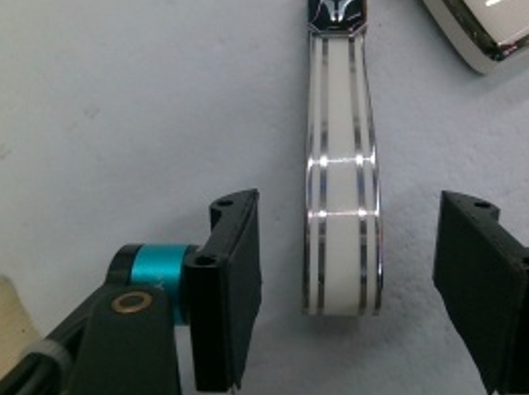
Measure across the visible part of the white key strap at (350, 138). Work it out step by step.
Real size ≈ 1.6 cm
Endpoints: (309, 138), (373, 138)
Size in the image = 373 - 309 = 64 px
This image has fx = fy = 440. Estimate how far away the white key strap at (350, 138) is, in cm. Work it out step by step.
Distance from the camera = focal length × real size / size in the image = 440 × 1.6 / 64 = 11.0 cm
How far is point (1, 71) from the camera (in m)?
0.126
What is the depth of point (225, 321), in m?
0.072
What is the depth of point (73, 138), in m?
0.123
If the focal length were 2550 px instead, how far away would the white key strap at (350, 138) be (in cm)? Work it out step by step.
Distance from the camera = focal length × real size / size in the image = 2550 × 1.6 / 64 = 63.8 cm
